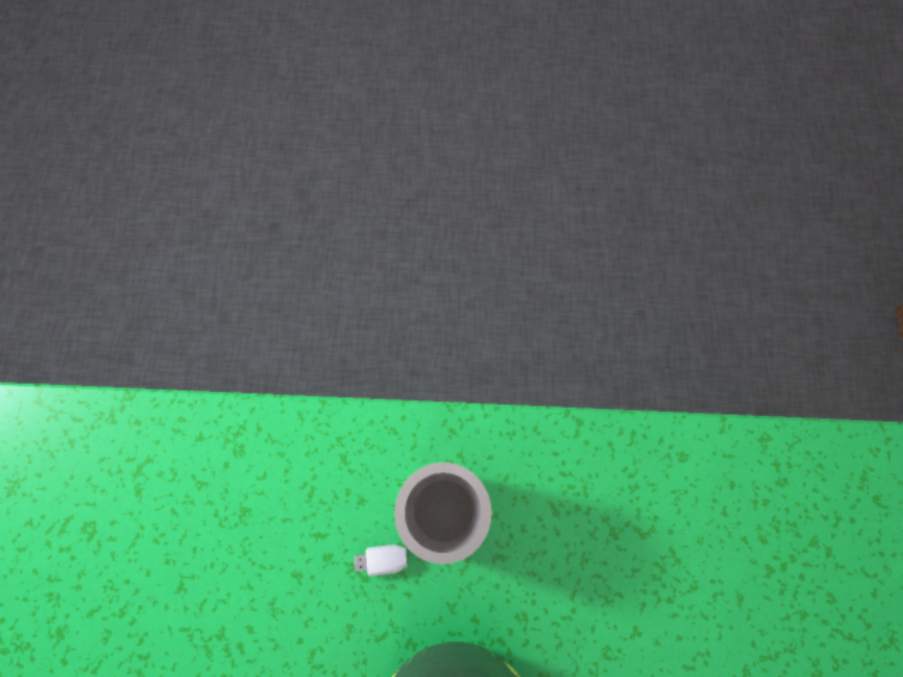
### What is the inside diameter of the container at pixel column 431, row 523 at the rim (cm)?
3.7 centimetres.

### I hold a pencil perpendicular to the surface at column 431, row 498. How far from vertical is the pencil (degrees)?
0°.

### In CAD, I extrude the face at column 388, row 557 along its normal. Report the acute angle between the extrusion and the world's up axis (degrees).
2°.

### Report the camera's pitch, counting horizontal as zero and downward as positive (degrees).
74°.

